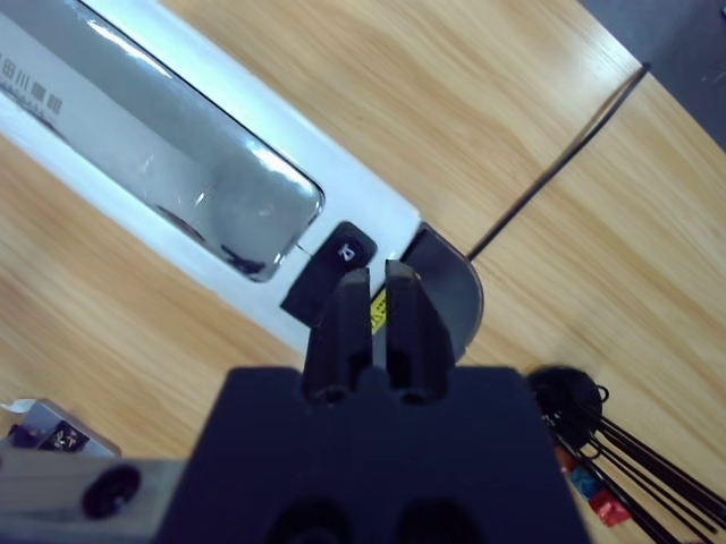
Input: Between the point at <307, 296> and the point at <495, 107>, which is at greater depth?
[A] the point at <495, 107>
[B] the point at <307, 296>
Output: A
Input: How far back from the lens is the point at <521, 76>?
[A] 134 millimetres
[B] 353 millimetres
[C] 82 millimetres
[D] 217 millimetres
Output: B
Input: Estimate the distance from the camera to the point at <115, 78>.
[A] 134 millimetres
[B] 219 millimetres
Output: A
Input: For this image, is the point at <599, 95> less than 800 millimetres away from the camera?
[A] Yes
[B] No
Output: A
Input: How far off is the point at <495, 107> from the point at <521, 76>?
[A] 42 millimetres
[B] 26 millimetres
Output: A
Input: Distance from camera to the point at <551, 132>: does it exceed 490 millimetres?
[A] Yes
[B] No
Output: B
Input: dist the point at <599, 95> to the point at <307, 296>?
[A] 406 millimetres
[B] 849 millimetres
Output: A
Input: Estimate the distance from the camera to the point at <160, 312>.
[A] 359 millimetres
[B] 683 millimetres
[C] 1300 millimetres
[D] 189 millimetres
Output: A
